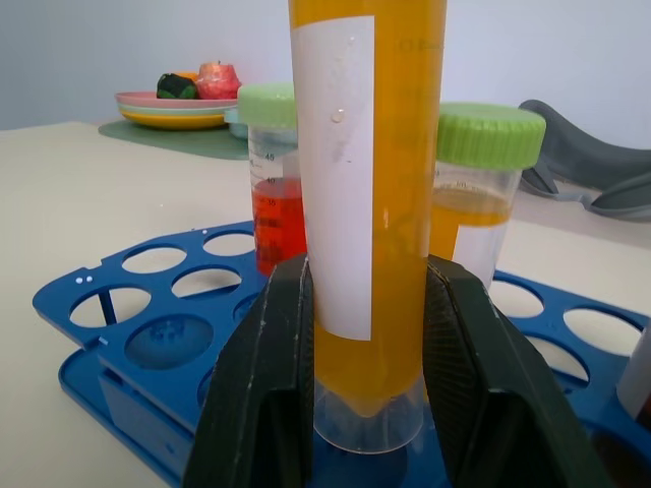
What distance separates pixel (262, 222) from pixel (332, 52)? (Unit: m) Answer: about 0.100 m
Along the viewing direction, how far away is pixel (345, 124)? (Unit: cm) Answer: about 6.8 cm
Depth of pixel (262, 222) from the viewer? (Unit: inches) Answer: about 6.3 in
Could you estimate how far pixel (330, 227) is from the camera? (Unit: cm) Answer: about 7.6 cm
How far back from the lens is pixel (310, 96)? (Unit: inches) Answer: about 2.8 in
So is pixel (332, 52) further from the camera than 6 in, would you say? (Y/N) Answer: N
